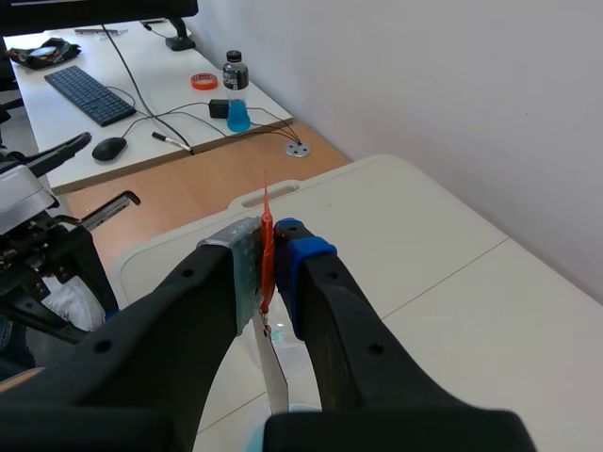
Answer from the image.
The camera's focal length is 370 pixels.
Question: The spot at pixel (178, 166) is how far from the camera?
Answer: 100.6 centimetres

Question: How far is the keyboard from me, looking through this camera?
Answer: 120.3 centimetres

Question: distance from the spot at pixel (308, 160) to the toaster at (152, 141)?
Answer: not in frame

